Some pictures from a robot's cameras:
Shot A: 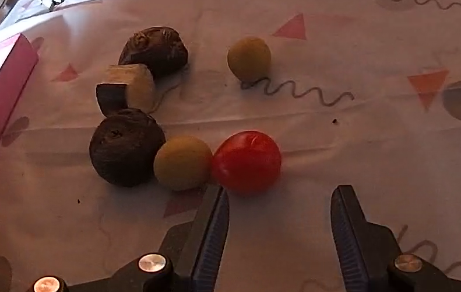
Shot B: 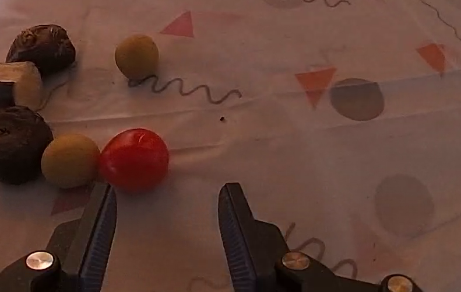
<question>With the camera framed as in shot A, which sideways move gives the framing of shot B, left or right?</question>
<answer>right</answer>
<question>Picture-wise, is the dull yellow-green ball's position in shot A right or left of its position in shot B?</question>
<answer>right</answer>
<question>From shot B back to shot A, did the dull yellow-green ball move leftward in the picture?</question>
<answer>no</answer>
